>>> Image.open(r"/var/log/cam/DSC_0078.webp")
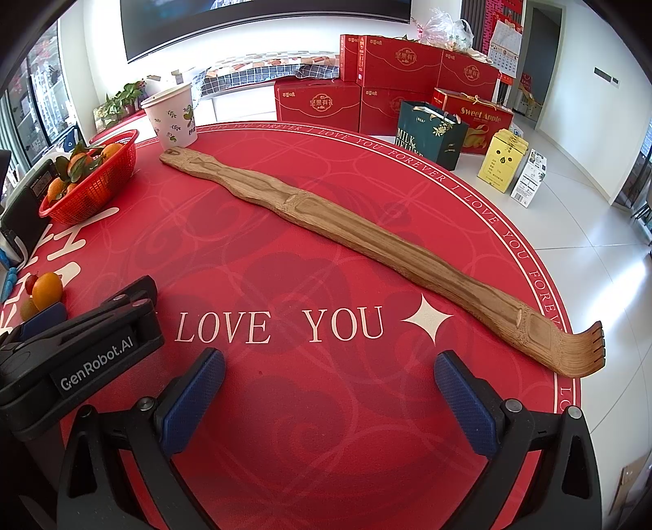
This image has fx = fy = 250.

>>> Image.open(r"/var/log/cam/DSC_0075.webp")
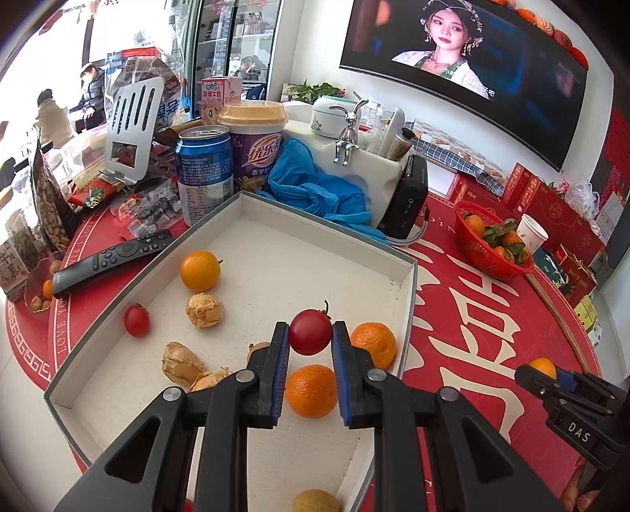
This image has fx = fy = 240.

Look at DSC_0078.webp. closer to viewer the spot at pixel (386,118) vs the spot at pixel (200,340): The spot at pixel (200,340).
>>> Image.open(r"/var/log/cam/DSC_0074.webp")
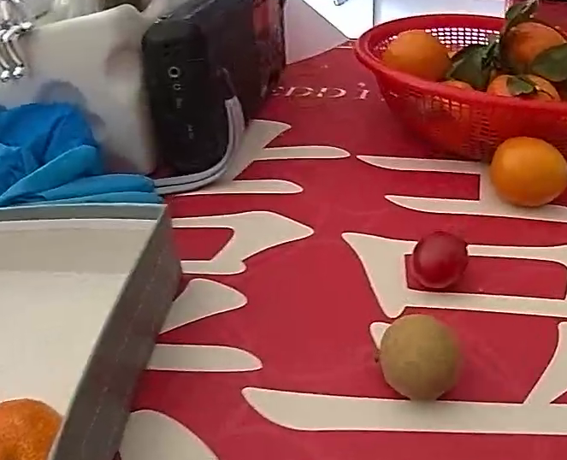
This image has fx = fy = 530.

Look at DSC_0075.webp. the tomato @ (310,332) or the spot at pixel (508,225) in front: The tomato @ (310,332).
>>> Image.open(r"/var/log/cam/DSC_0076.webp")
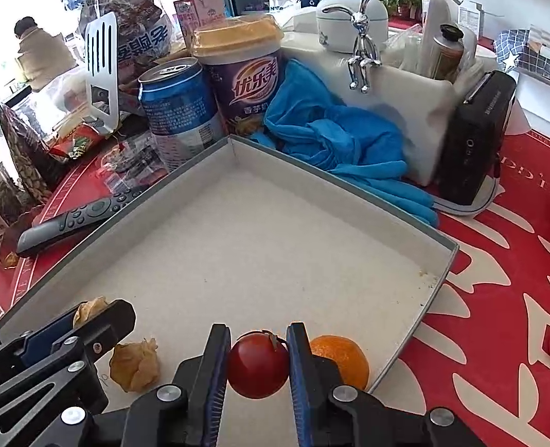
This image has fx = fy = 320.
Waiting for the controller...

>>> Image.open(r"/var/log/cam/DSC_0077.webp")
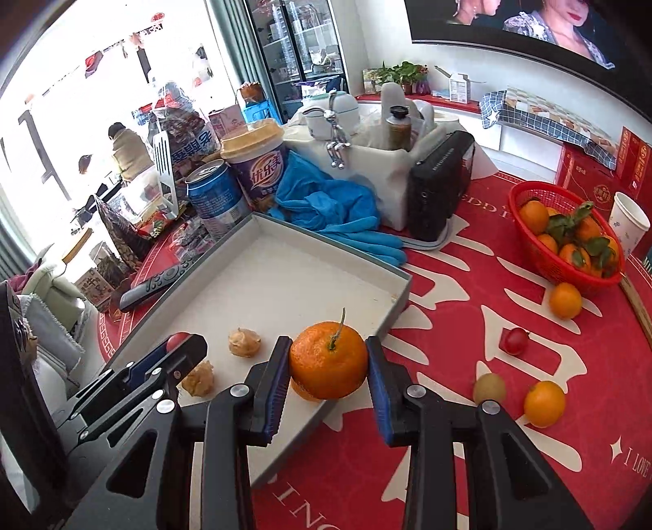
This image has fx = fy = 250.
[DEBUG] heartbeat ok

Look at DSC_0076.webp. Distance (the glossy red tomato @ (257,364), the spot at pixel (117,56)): 11 inches.
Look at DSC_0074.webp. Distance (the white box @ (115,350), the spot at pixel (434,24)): 12 inches.
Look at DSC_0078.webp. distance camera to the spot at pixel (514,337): 4 inches.
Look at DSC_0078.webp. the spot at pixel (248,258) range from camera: 6 inches.
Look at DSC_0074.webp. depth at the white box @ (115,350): 6 inches.
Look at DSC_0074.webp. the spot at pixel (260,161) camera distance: 11 inches.
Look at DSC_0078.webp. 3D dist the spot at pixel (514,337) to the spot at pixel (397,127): 47 inches.
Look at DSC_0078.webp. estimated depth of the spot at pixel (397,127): 40 inches.
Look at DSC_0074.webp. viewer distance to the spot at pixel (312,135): 12 inches.
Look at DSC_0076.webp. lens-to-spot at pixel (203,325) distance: 7 inches.
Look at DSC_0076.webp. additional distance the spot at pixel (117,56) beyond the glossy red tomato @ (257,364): 6 inches.
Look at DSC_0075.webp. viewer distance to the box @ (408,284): 9 inches.
